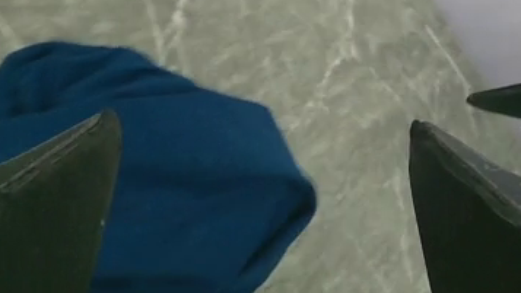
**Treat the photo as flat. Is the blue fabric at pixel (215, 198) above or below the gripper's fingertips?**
below

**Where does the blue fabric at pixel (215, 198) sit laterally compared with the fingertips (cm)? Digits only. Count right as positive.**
-4.9

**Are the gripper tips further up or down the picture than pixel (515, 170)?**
up

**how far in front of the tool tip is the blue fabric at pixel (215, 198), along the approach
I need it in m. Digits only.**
0.114

